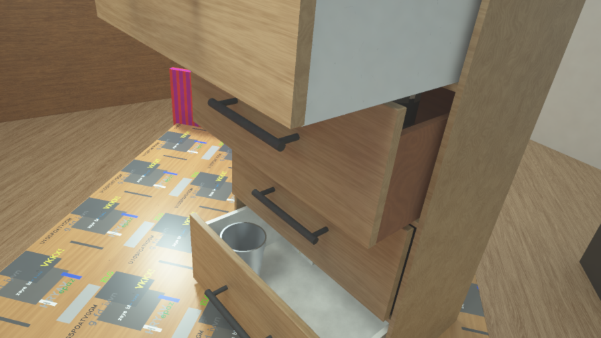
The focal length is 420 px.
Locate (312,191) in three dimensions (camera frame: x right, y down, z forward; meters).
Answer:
(0.014, 0.025, 0.460)

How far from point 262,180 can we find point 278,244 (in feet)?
0.877

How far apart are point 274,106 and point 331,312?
565mm

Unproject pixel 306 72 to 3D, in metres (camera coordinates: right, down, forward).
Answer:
(0.004, -0.059, 0.254)

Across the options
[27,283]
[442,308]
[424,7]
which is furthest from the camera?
[27,283]

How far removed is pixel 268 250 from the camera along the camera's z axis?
87.5 cm

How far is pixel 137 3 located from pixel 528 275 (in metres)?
2.152

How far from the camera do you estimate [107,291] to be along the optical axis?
29.87 inches

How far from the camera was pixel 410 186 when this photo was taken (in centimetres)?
42.3

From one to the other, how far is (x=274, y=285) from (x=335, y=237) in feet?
0.908

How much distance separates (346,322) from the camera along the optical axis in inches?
28.77

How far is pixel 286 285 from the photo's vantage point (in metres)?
0.795

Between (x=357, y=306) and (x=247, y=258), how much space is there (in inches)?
8.88

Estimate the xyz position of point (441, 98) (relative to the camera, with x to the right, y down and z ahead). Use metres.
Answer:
(0.196, -0.097, 0.577)

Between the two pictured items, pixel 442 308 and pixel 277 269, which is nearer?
pixel 442 308

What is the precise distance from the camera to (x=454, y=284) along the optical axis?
0.650m

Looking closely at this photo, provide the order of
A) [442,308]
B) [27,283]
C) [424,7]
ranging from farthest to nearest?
[27,283], [442,308], [424,7]

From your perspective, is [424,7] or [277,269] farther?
[277,269]

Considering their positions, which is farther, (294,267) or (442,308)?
(294,267)

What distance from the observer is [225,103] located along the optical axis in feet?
1.689

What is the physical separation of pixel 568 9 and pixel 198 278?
2.279ft

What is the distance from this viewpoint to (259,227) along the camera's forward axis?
0.757m

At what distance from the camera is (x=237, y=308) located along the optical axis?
26.43 inches
